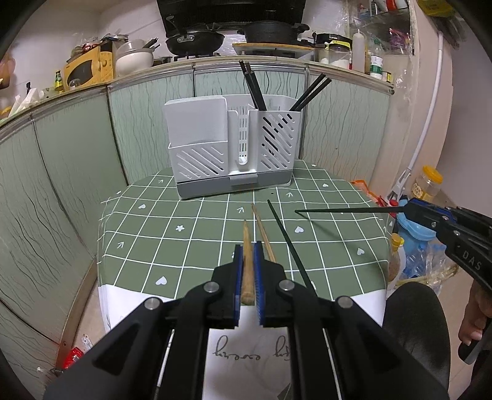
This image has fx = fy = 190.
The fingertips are 10.6 cm off the table.
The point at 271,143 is 9.9 cm above the table.
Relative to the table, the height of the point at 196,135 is 11.9 cm.
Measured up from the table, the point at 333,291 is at 0.0 cm.
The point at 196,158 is 8.0 cm above the table.
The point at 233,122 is 14.1 cm above the table.
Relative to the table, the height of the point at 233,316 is 13.7 cm.
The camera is 21.3 cm above the table.
